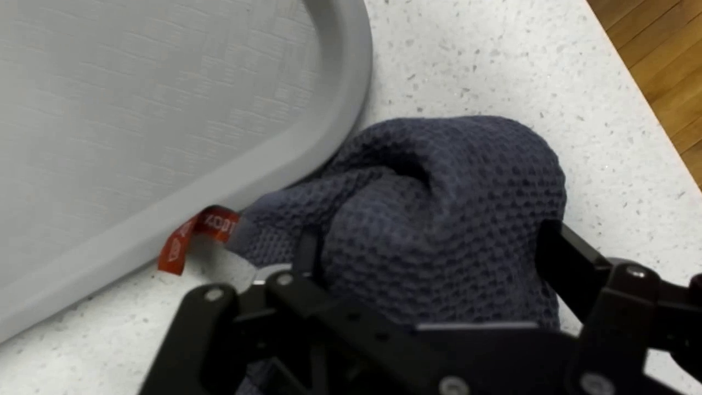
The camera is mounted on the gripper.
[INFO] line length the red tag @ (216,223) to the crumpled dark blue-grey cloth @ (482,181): 109mm
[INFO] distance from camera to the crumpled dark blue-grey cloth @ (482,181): 136mm
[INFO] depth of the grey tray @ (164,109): 173mm
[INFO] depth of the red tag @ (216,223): 169mm
